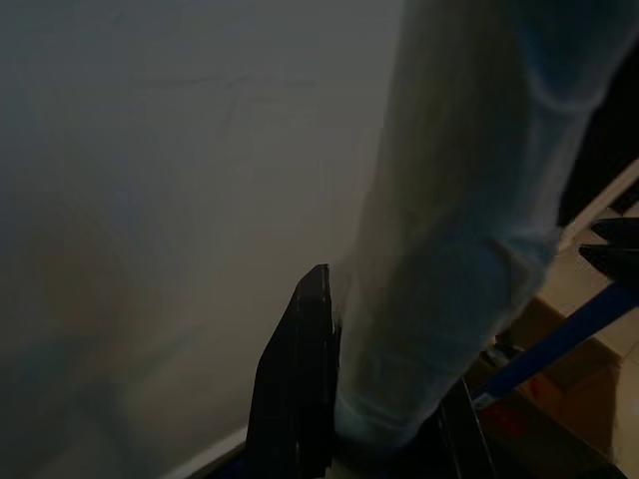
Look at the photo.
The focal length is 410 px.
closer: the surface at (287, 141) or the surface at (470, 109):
The surface at (470, 109).
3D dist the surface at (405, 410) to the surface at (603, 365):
1096 millimeters.
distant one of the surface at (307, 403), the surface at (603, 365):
The surface at (603, 365).
